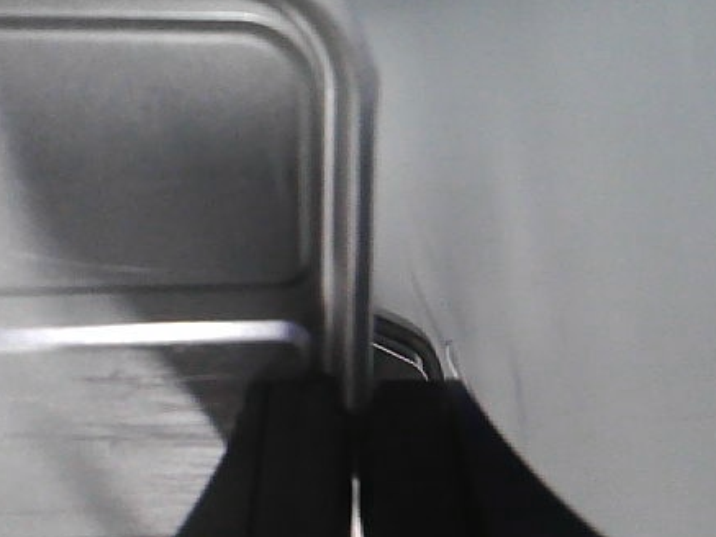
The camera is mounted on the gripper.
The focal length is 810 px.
How far back from the point at (449, 493) is the tray seen at (67, 164) along the optical axis? A rough figure will do.
1 inch.

Which of the point at (567, 518) and the point at (110, 436) is the camera farther from?
The point at (110, 436).

What's the z-distance of the point at (251, 45) from the camera? A rough figure will do.
4 inches.

From where this photo was taken, how far away is the point at (156, 40)? A rough figure will do.
4 inches.

